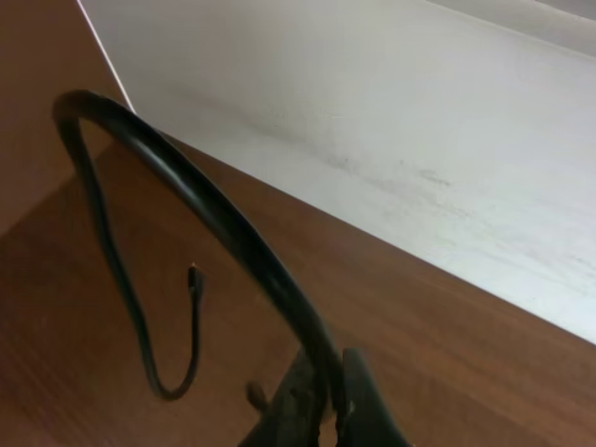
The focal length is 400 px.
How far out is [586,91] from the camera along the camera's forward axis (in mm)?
290

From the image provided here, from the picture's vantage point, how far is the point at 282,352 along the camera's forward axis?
1.725 ft

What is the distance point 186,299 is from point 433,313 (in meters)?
0.343

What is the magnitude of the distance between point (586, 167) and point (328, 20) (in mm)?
273

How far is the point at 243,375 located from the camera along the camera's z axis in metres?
0.512

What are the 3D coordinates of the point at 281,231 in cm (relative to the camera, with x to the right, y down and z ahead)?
(-2.4, 1.3, 62.7)

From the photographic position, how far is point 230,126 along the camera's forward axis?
604mm

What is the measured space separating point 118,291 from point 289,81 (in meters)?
0.368

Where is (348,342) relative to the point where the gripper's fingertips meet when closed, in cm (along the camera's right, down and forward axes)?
(5.9, 12.3, 43.5)

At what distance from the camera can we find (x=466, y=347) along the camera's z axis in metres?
0.520

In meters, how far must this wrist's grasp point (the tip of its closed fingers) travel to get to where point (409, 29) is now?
0.329

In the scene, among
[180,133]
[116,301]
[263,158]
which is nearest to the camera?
[116,301]

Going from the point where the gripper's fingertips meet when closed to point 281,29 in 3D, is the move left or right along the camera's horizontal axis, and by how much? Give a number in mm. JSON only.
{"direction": "left", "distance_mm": 25}

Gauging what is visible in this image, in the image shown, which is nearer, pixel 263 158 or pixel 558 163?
pixel 558 163

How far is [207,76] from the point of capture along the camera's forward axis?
548 mm

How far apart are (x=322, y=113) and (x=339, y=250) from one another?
216 millimetres

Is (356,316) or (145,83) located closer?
(356,316)

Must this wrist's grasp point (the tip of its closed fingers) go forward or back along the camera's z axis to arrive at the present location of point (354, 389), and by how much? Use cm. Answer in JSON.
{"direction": "back", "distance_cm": 2.4}

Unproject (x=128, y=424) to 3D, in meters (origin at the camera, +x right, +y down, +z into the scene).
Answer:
(-0.196, 0.234, 0.487)

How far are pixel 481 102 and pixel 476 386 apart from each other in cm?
35.4

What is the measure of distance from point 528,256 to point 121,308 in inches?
20.89

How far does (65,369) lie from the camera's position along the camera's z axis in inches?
20.66

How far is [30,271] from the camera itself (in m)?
0.602

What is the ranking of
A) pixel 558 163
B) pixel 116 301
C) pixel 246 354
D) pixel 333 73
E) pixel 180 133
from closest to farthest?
pixel 558 163
pixel 333 73
pixel 246 354
pixel 116 301
pixel 180 133

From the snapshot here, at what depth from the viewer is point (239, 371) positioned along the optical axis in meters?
0.515

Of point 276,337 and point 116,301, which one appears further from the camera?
point 116,301

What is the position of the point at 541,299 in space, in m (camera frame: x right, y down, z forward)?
(0.327, 0.102, 0.508)
